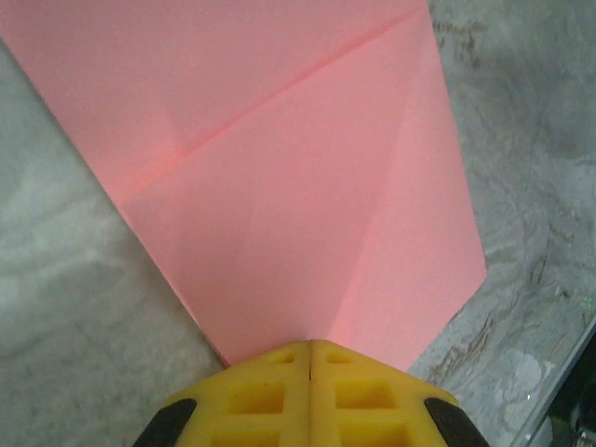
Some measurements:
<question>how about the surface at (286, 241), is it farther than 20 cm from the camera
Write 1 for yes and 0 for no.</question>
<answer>0</answer>
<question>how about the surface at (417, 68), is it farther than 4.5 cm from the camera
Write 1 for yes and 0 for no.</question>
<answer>1</answer>
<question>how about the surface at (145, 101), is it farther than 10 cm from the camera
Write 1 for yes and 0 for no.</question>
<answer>0</answer>
